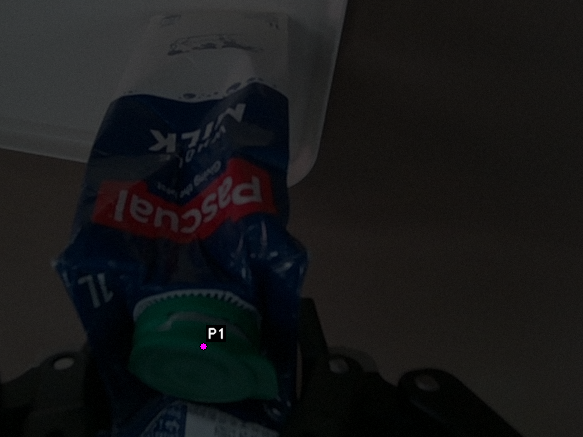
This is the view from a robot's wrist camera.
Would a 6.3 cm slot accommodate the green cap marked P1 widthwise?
yes
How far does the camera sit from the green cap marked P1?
The scene depth at the green cap marked P1 is 10 cm.
